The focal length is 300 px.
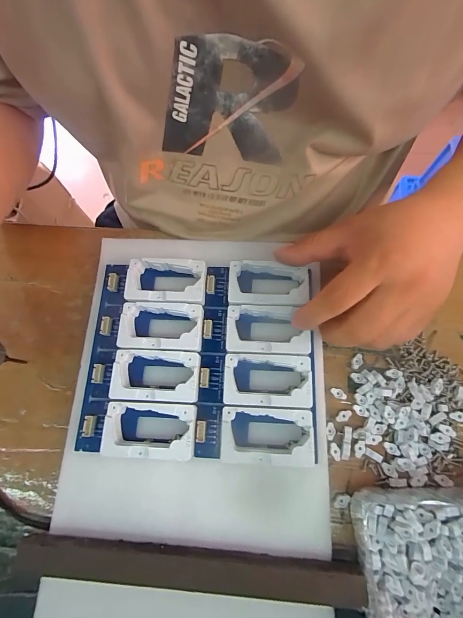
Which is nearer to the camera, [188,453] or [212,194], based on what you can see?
[188,453]

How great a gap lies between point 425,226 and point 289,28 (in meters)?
0.15

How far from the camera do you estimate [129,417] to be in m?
0.25

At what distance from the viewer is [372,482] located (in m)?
0.24

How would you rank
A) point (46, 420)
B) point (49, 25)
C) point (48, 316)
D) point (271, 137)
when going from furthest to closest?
point (48, 316)
point (46, 420)
point (271, 137)
point (49, 25)

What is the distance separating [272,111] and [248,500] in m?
0.29

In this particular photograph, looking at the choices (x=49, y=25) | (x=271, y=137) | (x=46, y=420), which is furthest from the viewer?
(x=46, y=420)

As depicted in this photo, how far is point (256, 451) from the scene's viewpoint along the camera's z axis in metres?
0.22

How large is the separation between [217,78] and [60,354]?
260mm

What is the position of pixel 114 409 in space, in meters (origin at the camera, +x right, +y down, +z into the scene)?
(-0.092, 0.079, 0.236)

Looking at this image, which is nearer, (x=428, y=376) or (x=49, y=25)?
(x=49, y=25)

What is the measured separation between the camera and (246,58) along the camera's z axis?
0.19 m

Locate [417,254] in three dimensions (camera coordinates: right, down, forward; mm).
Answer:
(127, -37, 206)

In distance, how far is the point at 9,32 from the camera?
0.19 m

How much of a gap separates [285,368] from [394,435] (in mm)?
101

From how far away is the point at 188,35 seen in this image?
179mm

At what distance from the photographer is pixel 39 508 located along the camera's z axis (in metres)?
0.24

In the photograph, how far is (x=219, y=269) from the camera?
282mm

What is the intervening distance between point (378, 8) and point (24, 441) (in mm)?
378

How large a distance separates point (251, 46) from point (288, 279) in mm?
168

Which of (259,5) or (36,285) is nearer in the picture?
(259,5)

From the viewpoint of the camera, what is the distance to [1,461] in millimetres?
253

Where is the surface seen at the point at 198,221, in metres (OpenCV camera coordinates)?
(-0.033, -0.088, 0.303)
